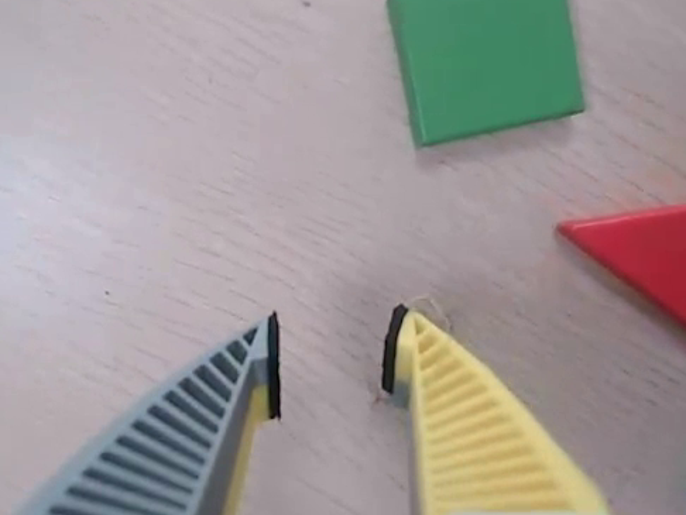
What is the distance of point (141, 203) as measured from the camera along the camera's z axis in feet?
0.471

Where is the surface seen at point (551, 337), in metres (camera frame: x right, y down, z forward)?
(0.049, 0.019, 0.155)

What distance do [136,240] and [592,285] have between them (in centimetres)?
10.6

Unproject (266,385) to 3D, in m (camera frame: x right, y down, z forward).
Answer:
(-0.014, 0.023, 0.115)

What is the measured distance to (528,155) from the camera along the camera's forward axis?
0.150 m

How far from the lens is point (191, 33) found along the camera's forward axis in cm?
14.1

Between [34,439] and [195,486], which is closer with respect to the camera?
[195,486]

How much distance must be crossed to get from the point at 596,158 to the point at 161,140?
99mm

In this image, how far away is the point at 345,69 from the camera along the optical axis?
14.4 centimetres

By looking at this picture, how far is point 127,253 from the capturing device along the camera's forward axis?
14.5 centimetres

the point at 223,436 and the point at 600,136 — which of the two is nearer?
the point at 223,436

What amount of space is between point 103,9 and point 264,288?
0.237 ft

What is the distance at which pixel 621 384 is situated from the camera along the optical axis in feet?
0.517

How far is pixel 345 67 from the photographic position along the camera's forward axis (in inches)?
5.66

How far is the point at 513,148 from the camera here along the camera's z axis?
14.9 cm

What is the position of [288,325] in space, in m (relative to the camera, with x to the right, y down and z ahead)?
(-0.013, 0.016, 0.150)

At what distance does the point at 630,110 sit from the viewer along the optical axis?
0.490 feet

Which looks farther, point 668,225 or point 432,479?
point 668,225

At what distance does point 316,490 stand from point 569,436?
6.2cm

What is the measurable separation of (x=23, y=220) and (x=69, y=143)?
2.1 centimetres

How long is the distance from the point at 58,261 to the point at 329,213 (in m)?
0.063
